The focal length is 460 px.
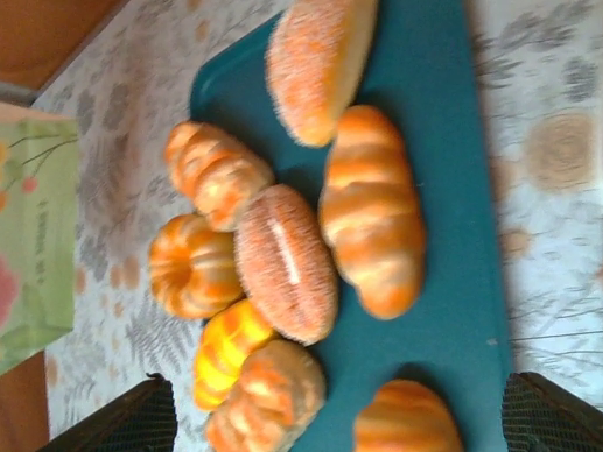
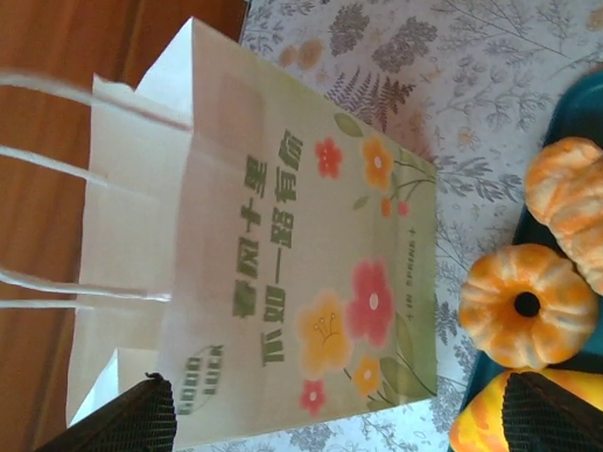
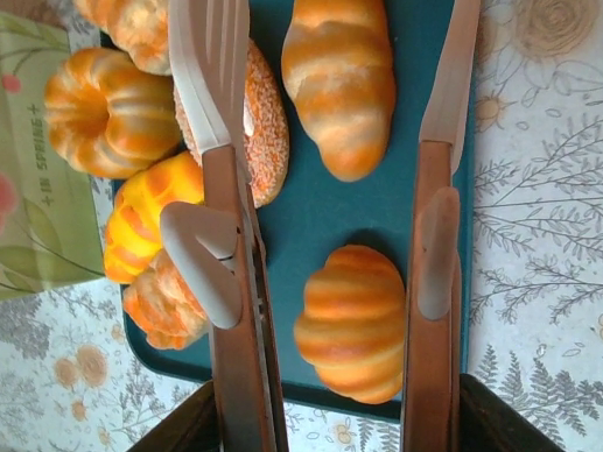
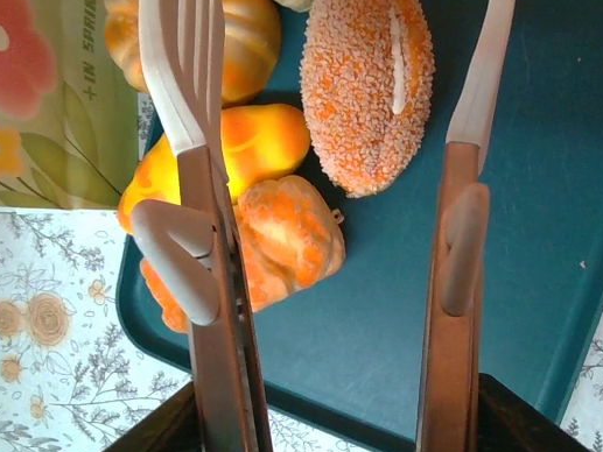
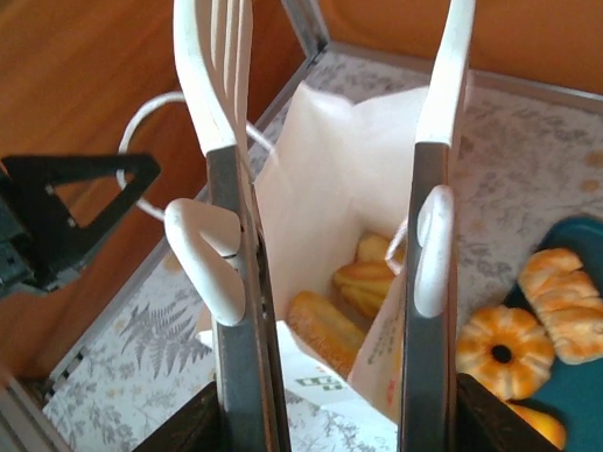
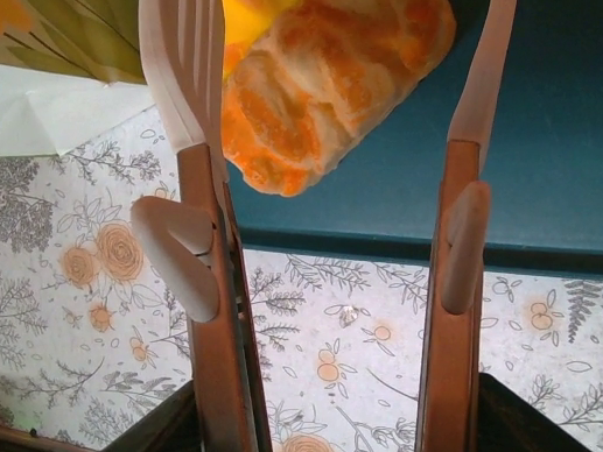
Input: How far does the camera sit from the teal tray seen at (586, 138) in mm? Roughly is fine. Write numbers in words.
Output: One hundred seventy-seven millimetres.
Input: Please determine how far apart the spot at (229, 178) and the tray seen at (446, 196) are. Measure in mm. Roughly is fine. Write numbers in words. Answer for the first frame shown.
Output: One hundred fifty-seven millimetres.
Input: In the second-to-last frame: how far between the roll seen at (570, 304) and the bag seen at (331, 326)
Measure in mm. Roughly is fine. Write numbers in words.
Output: Two hundred twenty-five millimetres.
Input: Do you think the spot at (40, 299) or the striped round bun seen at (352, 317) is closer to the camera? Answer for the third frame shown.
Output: The striped round bun seen at (352, 317).
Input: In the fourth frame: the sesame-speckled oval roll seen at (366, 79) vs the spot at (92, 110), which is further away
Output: The spot at (92, 110).
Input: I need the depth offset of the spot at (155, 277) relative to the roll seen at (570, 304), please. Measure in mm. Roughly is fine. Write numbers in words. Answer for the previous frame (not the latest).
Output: Two hundred seventy-four millimetres.
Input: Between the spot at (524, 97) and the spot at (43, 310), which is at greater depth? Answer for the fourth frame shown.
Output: The spot at (43, 310).
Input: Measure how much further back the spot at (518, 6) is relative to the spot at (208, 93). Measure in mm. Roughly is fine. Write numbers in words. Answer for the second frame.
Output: One hundred sixty-three millimetres.
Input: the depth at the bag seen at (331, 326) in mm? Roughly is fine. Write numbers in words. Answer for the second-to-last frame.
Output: Three hundred sixty-nine millimetres.
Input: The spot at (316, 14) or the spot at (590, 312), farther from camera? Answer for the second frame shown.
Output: The spot at (316, 14).
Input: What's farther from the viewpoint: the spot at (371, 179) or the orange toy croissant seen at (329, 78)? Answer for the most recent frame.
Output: The spot at (371, 179).
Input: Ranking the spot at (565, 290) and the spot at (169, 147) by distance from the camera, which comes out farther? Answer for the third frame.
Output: The spot at (169, 147).
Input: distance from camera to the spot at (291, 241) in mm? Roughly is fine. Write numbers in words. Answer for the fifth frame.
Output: Three hundred sixty-seven millimetres.
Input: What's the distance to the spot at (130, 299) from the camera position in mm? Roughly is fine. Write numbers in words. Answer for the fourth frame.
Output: Three hundred four millimetres.
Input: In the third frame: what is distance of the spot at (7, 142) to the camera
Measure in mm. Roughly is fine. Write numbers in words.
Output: Three hundred forty millimetres.
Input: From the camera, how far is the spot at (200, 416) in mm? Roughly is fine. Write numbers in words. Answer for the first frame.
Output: Four hundred thirty-two millimetres.
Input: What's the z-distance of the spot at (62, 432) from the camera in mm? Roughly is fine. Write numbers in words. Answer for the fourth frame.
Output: Three hundred thirty-five millimetres.
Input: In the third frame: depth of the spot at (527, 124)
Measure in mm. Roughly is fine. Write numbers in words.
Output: Two hundred thirty-one millimetres.
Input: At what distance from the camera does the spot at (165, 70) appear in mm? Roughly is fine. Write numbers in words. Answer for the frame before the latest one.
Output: Six hundred fifty-nine millimetres.
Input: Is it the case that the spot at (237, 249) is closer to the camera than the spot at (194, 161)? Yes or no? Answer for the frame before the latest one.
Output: Yes.
